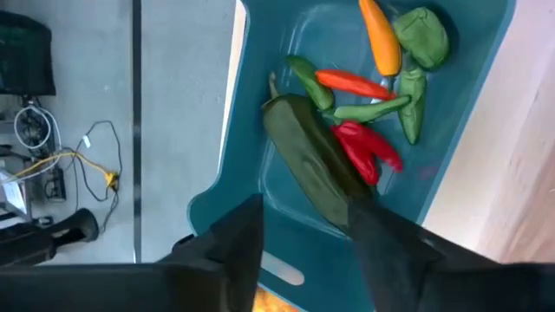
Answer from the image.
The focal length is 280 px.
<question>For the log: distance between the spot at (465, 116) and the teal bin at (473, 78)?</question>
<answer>19 millimetres</answer>
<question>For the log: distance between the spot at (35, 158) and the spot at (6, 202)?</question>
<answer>488 millimetres</answer>
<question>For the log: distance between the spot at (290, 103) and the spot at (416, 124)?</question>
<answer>88 millimetres</answer>
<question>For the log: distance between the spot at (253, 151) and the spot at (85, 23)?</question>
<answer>1919 millimetres</answer>
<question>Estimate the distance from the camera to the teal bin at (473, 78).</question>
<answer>121 millimetres</answer>
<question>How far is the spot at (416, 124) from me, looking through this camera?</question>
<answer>189 millimetres</answer>
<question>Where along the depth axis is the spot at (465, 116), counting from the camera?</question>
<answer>117 millimetres</answer>
